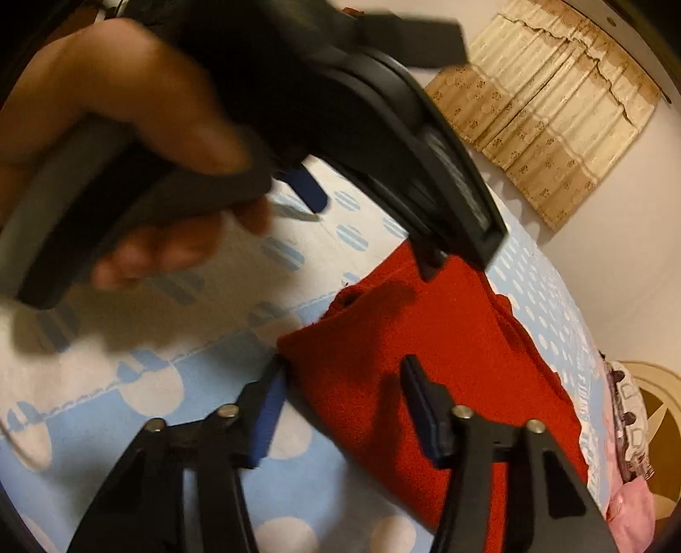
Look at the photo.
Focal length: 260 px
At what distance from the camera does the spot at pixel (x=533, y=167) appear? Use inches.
53.8 in
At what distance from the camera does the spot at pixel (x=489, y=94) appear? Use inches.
51.5 in
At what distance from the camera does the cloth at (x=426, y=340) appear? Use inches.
6.2 in
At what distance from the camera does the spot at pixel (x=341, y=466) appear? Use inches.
4.1 in
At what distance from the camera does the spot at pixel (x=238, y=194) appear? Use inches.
3.0 in
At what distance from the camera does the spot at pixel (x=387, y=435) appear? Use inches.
4.3 in
